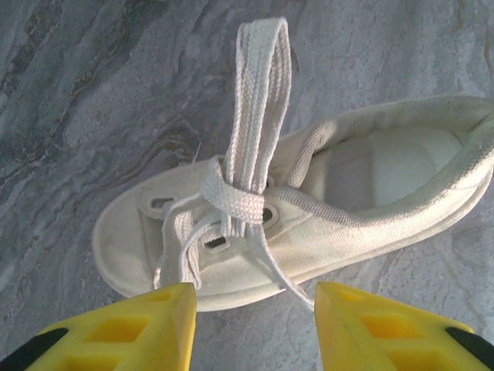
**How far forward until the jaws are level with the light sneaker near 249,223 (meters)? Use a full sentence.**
Along the gripper's pointing direction, the light sneaker near 249,223 lies ahead of the fingertips by 0.043 m.

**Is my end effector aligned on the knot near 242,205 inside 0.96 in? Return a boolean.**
True

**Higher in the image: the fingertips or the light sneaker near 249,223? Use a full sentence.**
The light sneaker near 249,223 is higher in the image.

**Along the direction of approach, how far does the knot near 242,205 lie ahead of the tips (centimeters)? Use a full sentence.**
Measured along the approach axis, the fingertips are short of the knot near 242,205 by 4.0 cm.

